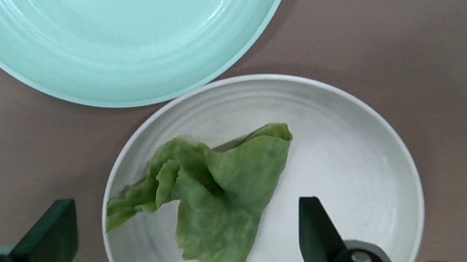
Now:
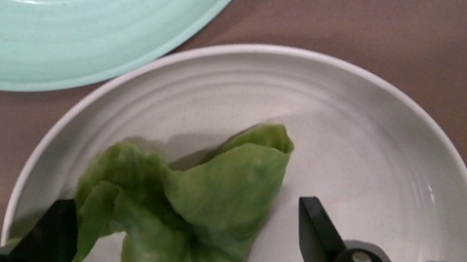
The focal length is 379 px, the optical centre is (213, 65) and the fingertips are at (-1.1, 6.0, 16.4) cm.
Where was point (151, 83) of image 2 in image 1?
[198, 99]
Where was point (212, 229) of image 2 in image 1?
[240, 193]
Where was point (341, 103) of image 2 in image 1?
[325, 109]
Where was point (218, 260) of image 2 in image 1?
[245, 215]
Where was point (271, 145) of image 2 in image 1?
[278, 136]
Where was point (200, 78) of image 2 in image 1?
[229, 94]
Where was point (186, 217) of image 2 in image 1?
[223, 184]
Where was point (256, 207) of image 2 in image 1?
[269, 178]
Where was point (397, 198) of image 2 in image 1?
[366, 172]
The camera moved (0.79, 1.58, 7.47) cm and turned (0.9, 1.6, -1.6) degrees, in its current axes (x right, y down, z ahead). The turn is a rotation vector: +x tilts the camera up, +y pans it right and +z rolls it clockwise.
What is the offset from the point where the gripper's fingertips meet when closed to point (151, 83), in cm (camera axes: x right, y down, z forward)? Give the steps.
In image 1: (198, 99)
Lens distortion: small
Without the rotation = (198, 99) rotated by (-0.9, -1.6, 1.6) degrees = (186, 104)
Shift in x = 186 - 151 = 35 px
Pixels from centre = 186 - 213 = -27 px
Depth = (focal length × move right - pixels from centre × move ahead) / shift = (379 × 0.79 - (-27) × 7.47) / 35 = (299.41 - (-201.69)) / 35 = 501.1 / 35 = 14.3 cm
Right of the camera = (x - centre x) × depth / focal length = (151 - 213) × 14.3 / 379 = -2.3 cm
Down from the camera = (y - centre y) × depth / focal length = (83 - 65) × 14.3 / 379 = 0.7 cm
From the fingertips = (right, down, depth) - fingertips = (-2.3, 0.7, 14.3) - (-1.1, 6.0, 16.4) = (-1.2, -5.3, -2.1) cm
Would the fingertips close on that exact spot? no
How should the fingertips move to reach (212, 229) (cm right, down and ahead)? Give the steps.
In image 1: (240, 193)
Lens distortion: small
Without the rotation = (240, 193) rotated by (-0.9, -1.6, 1.6) degrees = (226, 200)
Shift in y = 200 - 229 = -29 px
Pixels from centre = 200 - 65 = 135 px
Depth = (focal length × move down - pixels from centre × move ahead) / shift = (379 × 1.58 - 135 × 7.47) / (-29) = (598.82 - 1008.45) / (-29) = -409.63 / (-29) = 14.1 cm
Right of the camera = (x - centre x) × depth / focal length = (212 - 213) × 14.1 / 379 = 0.0 cm
Down from the camera = (y - centre y) × depth / focal length = (229 - 65) × 14.1 / 379 = 6.1 cm
From the fingertips = (right, down, depth) - fingertips = (0.0, 6.1, 14.1) - (-1.1, 6.0, 16.4) = (1.1, 0.1, -2.3) cm
Would the fingertips close on that exact spot? yes
